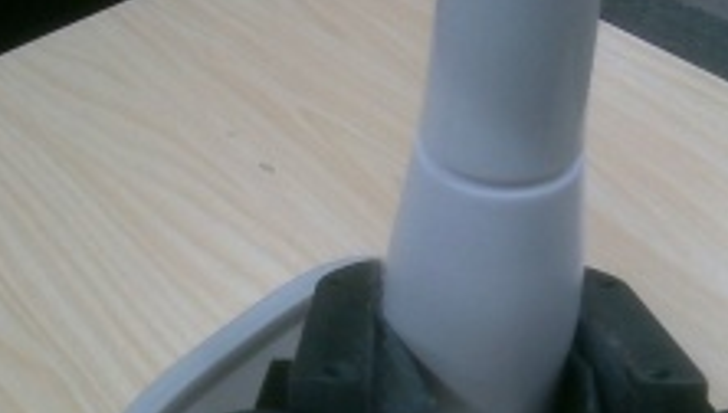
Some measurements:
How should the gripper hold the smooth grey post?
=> Close the jaws evenly on both sides and grip firmly so it doesn't slip.
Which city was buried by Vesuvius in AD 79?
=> Pompeii
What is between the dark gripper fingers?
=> A smooth light grey post
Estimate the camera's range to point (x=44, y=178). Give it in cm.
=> Around 34.9 centimetres
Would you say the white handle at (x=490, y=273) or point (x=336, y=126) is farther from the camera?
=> Point (x=336, y=126)
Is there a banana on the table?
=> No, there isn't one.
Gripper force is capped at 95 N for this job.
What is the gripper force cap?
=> 95 N
